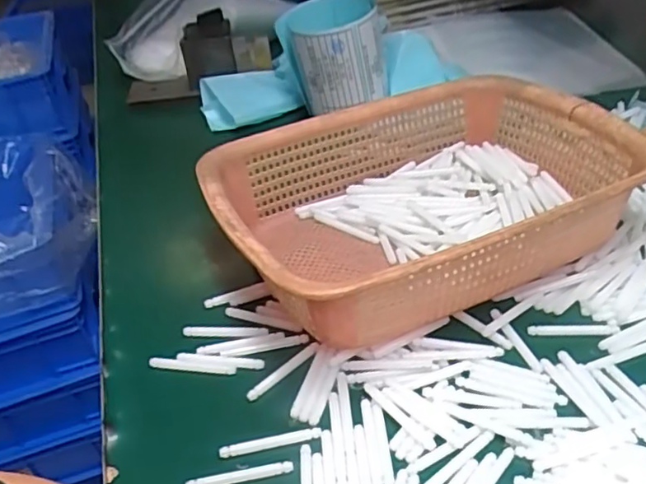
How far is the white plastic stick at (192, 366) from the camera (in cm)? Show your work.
Endpoints: (148, 362), (236, 371)
True size ≈ 5.8 cm
Size in the image = √((236 − 148)² + (371 − 362)²) = 88 px
Focal length ≈ 610 px
Distance = focal length × true size ÷ size in the image = 610 × 5.8 ÷ 88 = 40.2 cm
